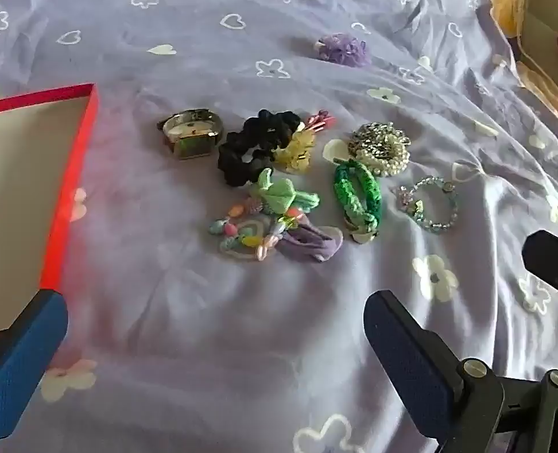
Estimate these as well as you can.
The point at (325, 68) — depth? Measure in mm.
I'd estimate 432 mm.
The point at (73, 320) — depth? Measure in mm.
I'd estimate 181 mm.
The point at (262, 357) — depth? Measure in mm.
I'd estimate 175 mm.
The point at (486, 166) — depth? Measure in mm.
I'd estimate 368 mm.
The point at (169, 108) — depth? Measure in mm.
I'd estimate 334 mm.
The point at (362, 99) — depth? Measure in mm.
I'd estimate 389 mm.
